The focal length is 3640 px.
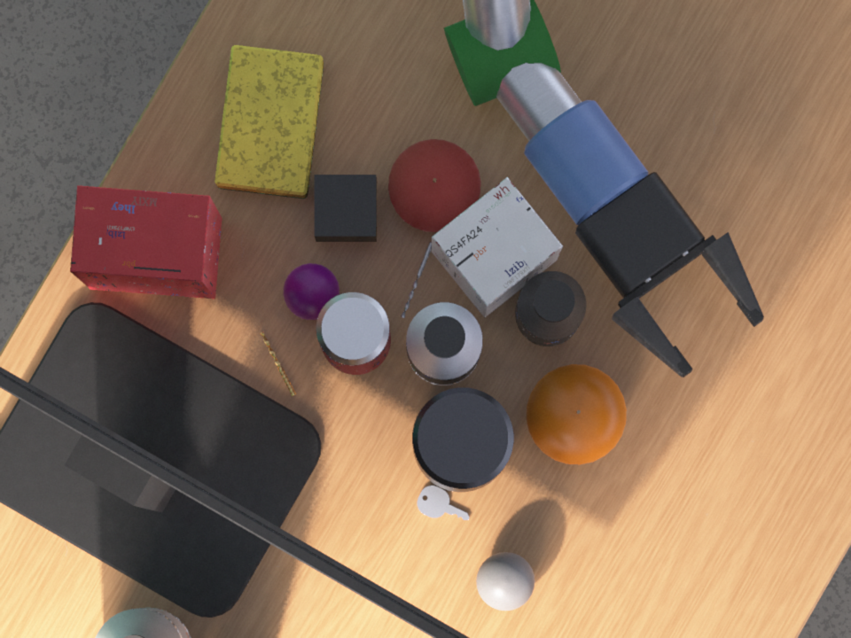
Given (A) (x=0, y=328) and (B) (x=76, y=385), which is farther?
(A) (x=0, y=328)

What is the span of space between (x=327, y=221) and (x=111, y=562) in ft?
0.998

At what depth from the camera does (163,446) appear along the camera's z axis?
2750 mm

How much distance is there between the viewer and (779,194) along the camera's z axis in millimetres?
2774

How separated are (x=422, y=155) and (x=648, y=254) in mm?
189

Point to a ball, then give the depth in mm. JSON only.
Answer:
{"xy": [505, 581], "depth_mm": 2709}

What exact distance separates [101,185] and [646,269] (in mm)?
428

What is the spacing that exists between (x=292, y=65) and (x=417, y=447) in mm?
317

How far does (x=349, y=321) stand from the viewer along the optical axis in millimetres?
2633

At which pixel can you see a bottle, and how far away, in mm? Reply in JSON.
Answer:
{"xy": [550, 308], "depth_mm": 2635}

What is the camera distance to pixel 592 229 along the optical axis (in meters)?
2.670

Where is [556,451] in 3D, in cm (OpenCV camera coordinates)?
(9.7, 9.8, 270.7)

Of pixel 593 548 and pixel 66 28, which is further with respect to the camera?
pixel 66 28

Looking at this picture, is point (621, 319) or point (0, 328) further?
point (0, 328)

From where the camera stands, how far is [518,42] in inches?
105.50

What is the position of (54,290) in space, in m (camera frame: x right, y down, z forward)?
(-0.282, -0.022, 2.768)

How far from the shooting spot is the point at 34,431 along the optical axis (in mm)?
2751

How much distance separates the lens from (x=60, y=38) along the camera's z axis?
3.478 metres

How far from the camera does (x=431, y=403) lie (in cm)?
265.4
